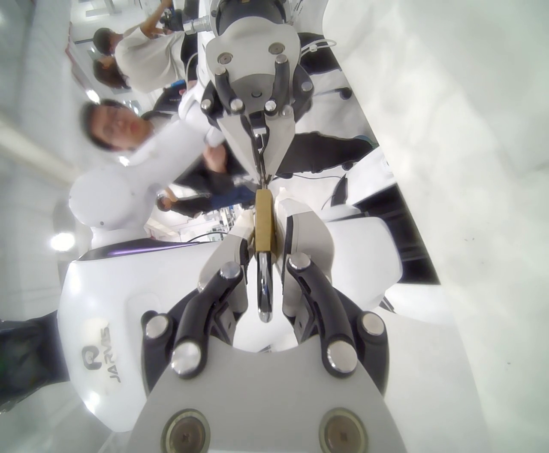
Prompt: What's the length of the vector from the surface at (x=359, y=52) to the lock seen at (x=263, y=214)? Use a full sentence.
Response: In the real scene, the surface at (x=359, y=52) and the lock seen at (x=263, y=214) are separated by 36.0 cm, point to point.

Prompt: Camera distance of the lock seen at (x=263, y=214)? Use a full sentence.
Response: Looking through the camera, the lock seen at (x=263, y=214) is about 10.6 cm away.

Prompt: Give me the depth of the surface at (x=421, y=261). Use a full sentence.
Response: The camera's distance to the surface at (x=421, y=261) comes out to 62.2 cm.

Prompt: Is it the case that the surface at (x=309, y=443) is closer to the camera than the surface at (x=387, y=61)? (yes/no)
Response: Yes

Prompt: I'd like to know the distance between the surface at (x=382, y=74) and the surface at (x=421, y=261). Use a full sentence.
Response: Going straight from the surface at (x=382, y=74) to the surface at (x=421, y=261) covers 56.1 cm.

